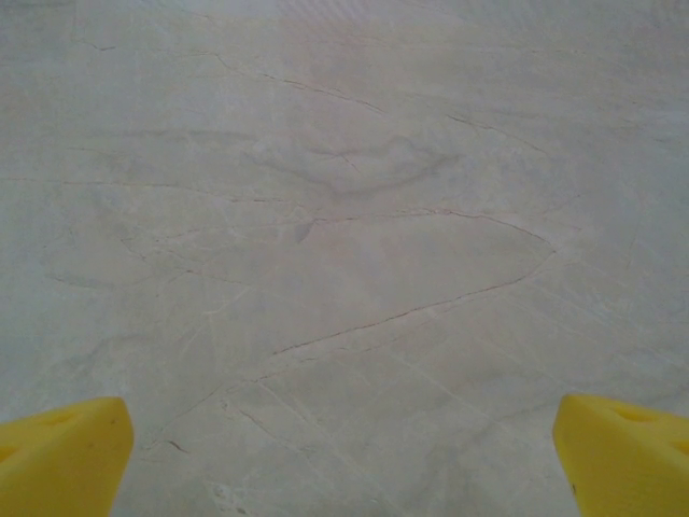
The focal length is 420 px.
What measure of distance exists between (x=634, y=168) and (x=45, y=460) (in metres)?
0.241

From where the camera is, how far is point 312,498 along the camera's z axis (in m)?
0.121

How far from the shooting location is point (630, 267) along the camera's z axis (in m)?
0.167

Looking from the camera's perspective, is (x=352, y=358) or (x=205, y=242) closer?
(x=352, y=358)

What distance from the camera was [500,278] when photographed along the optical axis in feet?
0.536

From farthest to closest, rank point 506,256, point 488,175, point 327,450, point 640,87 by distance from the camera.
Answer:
point 640,87
point 488,175
point 506,256
point 327,450

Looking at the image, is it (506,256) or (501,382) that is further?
(506,256)

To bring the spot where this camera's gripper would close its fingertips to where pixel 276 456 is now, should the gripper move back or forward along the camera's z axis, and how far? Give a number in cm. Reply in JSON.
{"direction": "forward", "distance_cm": 3.5}

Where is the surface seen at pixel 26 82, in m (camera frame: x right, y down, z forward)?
(-0.168, -0.096, 0.226)

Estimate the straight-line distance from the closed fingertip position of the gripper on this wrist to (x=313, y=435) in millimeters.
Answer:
43

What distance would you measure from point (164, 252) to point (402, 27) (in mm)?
205

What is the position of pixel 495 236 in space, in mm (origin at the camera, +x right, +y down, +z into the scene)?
(65, -10, 175)

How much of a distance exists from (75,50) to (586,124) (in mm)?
287

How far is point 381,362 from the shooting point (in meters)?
0.144

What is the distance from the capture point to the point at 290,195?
185mm

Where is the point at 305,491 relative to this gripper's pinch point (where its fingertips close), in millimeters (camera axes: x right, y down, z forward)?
(-10, 32, 29)

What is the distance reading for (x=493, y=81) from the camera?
0.769 ft

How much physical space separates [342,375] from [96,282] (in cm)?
9.9

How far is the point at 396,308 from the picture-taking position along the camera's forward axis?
155 millimetres

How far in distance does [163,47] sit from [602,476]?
281 millimetres

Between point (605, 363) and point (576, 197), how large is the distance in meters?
0.078

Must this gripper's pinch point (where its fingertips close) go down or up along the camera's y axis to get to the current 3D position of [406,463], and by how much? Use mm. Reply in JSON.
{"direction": "down", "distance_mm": 26}

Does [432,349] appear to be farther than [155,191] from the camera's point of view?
No

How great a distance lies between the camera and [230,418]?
0.133 metres

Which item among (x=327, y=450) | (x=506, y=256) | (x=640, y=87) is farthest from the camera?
(x=640, y=87)

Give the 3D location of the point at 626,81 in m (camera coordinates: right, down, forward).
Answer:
(0.163, -0.101, 0.237)

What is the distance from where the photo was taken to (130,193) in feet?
0.602
